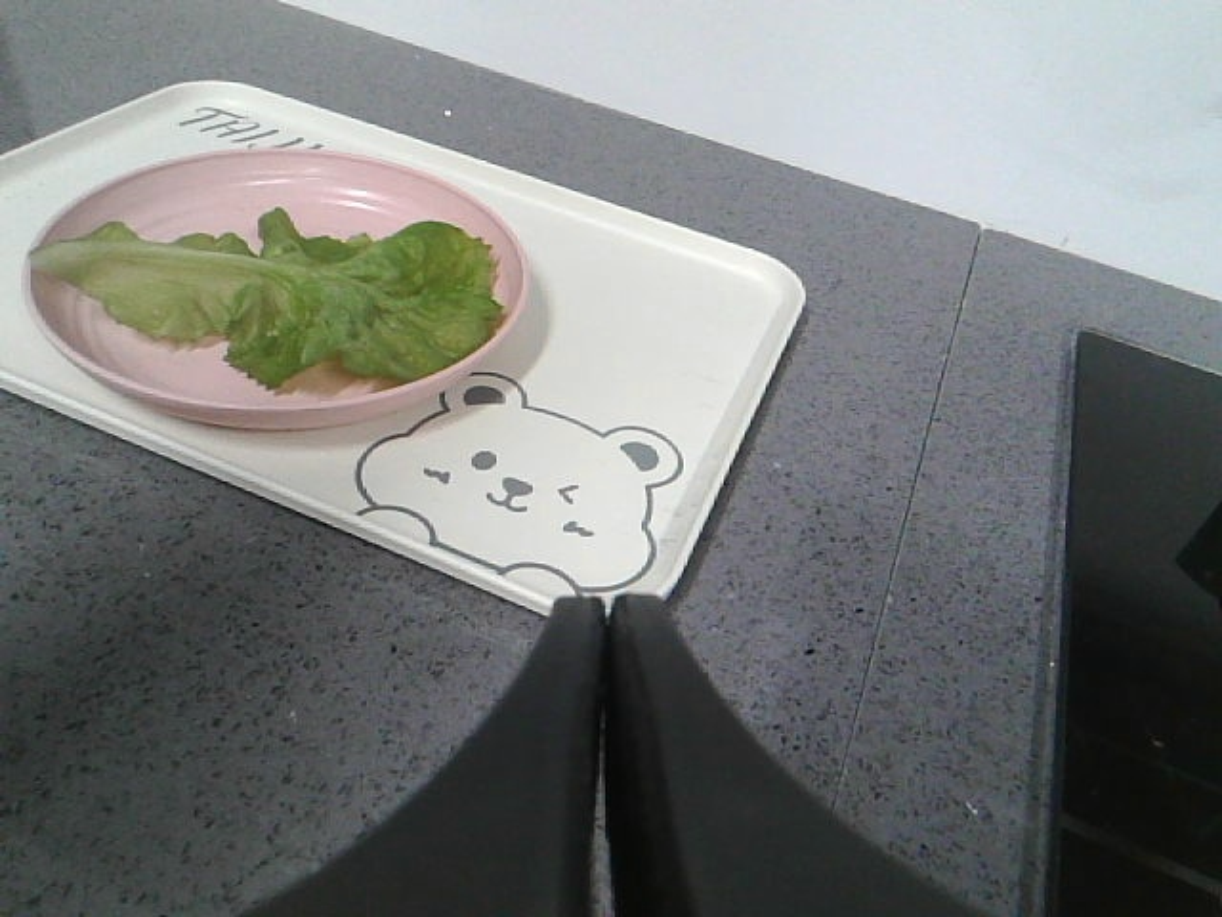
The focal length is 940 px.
Check this for me: is the bear drawing wider than 3 inches? yes
Please state how far the pink plate at pixel (340, 195) has to travel left/right, up/down and forward/back, in directions relative to the camera, to get to the bear drawing at pixel (499, 478). right by 3.6 inches / down by 5.3 inches / back by 4.5 inches
